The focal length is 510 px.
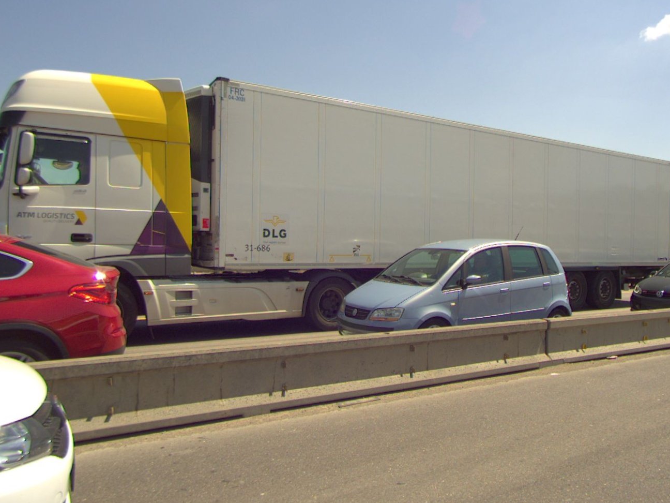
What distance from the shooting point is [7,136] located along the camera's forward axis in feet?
25.7

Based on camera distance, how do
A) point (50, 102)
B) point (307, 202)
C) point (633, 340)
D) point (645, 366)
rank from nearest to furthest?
point (645, 366), point (50, 102), point (633, 340), point (307, 202)

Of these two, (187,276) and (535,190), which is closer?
(187,276)

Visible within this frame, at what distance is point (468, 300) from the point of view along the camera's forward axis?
22.7 feet

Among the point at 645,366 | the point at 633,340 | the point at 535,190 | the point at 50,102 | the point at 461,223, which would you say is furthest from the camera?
the point at 535,190

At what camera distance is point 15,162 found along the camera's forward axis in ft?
22.4

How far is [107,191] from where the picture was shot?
7348 millimetres

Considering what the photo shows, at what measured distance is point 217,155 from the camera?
327 inches

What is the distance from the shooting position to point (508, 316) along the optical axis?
21.7 ft

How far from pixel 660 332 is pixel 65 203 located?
362 inches

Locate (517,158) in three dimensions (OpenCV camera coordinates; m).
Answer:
(4.15, -2.04, 11.46)

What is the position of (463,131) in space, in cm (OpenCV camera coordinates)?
(270, -242, 1060)

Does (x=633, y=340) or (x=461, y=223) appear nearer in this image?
(x=633, y=340)

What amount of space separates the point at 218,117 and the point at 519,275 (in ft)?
17.3

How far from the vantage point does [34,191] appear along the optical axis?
696 centimetres

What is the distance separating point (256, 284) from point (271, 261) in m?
0.45

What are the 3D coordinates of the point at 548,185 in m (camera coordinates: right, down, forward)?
(5.08, -1.51, 12.00)

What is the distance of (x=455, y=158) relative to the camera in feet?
34.6

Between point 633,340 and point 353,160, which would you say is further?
point 353,160

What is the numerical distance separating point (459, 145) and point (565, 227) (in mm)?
3900

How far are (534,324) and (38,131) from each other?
22.5ft

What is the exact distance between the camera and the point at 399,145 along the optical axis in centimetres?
979

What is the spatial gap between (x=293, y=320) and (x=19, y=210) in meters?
4.77
